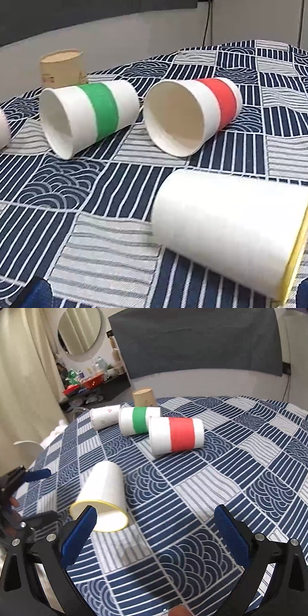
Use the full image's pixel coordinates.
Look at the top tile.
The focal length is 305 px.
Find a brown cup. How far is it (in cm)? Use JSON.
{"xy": [63, 69], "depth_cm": 29.2}
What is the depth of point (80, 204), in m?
0.245
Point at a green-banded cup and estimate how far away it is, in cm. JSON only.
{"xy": [88, 118], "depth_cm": 26.8}
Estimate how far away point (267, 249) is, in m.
0.144
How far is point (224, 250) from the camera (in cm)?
16.0
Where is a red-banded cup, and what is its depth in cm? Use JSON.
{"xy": [191, 116], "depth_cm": 27.1}
